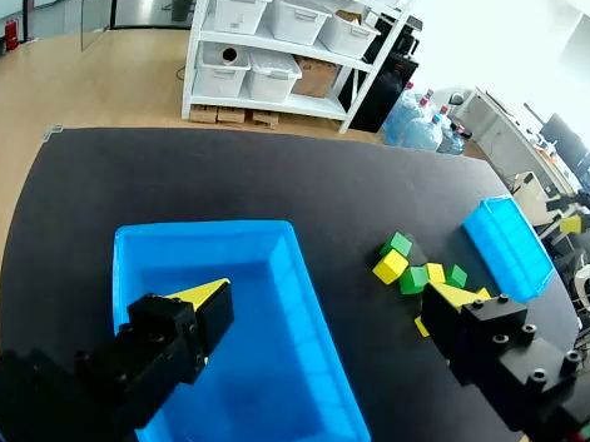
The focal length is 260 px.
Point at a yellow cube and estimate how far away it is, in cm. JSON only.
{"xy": [391, 267], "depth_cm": 31.9}
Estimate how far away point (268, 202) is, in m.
0.347
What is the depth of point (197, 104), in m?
1.423
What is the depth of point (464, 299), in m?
0.083
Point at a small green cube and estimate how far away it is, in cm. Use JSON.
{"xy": [457, 277], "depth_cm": 35.2}
